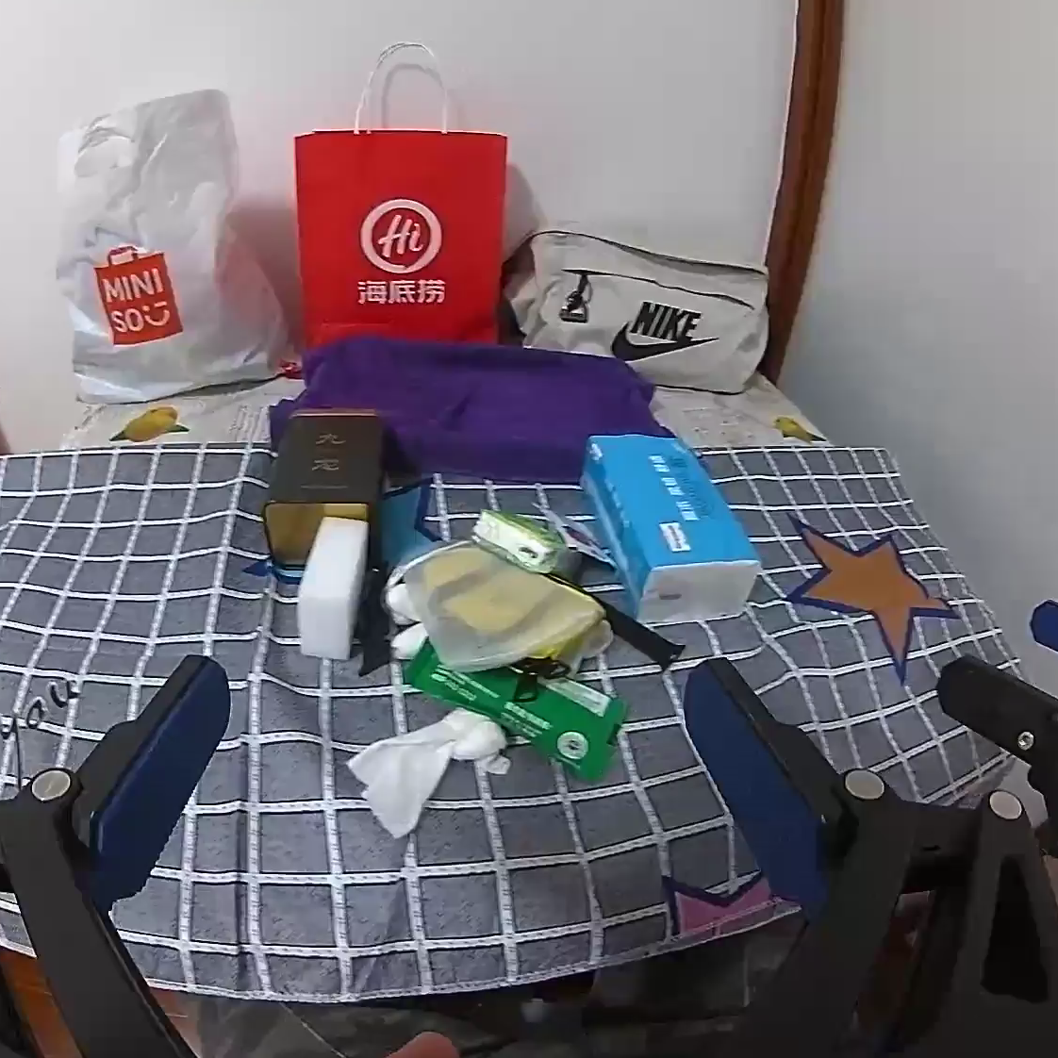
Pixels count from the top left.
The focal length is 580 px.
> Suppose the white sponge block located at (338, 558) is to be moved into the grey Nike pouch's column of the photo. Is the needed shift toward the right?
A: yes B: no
A
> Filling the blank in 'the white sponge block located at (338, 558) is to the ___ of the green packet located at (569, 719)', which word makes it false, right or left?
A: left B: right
B
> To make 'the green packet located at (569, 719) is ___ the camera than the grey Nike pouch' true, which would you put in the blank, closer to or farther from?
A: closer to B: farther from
A
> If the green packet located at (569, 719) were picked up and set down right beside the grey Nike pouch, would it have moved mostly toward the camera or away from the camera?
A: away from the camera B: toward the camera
A
